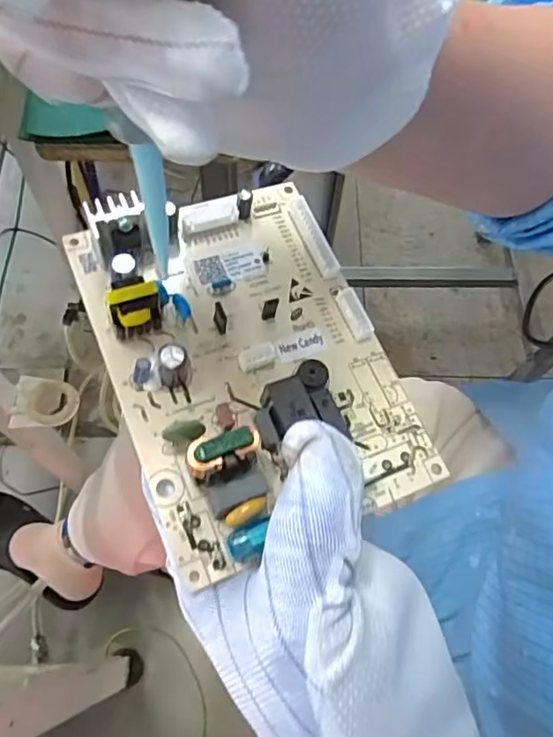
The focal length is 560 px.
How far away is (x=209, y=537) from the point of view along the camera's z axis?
0.183 meters

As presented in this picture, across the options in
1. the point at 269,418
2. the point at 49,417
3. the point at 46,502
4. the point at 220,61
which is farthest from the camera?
the point at 46,502

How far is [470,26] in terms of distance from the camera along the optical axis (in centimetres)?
22.6

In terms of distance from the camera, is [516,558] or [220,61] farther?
[516,558]

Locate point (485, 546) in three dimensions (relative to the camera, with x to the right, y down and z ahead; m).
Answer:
(0.128, 0.109, 0.346)

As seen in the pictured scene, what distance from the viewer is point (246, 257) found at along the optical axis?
228mm

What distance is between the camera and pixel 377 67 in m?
0.135

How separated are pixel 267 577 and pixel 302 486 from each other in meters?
0.027

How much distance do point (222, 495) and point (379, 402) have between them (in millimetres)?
71

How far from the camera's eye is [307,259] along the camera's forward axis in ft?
0.760

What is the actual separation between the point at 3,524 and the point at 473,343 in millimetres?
909

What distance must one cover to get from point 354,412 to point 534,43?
0.548ft

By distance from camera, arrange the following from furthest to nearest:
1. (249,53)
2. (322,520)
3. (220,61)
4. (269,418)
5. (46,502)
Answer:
(46,502), (269,418), (322,520), (249,53), (220,61)

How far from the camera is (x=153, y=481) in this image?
0.187 m

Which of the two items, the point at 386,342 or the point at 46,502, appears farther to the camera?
the point at 386,342

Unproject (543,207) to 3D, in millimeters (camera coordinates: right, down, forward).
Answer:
(122, -73, 256)

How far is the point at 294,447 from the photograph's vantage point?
0.177m

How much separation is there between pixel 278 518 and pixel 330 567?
2.0 cm

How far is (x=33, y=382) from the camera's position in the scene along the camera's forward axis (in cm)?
49.4

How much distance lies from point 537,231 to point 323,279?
11.6cm

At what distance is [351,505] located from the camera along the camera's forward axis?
6.53 inches

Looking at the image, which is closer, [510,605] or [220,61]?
[220,61]

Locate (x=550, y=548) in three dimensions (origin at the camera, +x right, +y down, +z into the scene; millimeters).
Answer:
(103, 67, 211)
